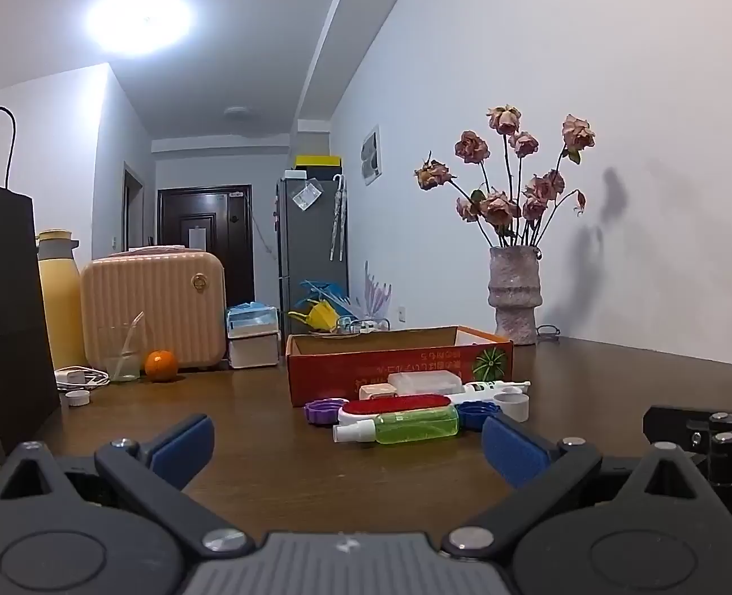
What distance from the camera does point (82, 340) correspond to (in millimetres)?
718

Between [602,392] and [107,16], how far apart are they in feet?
10.400

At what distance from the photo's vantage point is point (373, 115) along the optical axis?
2.667 metres

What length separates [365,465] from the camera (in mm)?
364

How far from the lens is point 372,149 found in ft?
8.812

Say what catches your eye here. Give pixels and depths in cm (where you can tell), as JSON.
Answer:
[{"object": "pink case", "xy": [154, 309], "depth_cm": 74.7}, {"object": "glass", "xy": [123, 354]}, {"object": "purple lid", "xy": [325, 409], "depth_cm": 48.1}, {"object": "yellow flask", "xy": [59, 298], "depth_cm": 68.5}, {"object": "orange", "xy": [161, 366], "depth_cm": 68.4}, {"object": "red-and-white brush", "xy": [397, 405], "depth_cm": 45.0}]

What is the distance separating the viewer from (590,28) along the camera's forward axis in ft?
2.697

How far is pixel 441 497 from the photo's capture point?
0.297m

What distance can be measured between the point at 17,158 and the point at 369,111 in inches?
107.30

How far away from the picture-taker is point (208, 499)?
29.2 centimetres

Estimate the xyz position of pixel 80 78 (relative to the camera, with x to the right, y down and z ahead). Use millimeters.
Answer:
(-2213, -1751, 2422)

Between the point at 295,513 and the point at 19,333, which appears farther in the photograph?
the point at 19,333

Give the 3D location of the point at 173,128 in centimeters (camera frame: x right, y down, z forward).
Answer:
(-215.0, -193.1, 413.9)

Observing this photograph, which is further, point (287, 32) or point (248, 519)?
point (287, 32)

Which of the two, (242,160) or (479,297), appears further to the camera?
(242,160)

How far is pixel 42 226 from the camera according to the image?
2.366 m

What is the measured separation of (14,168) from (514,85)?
3.336 meters

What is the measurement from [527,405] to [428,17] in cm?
196.2
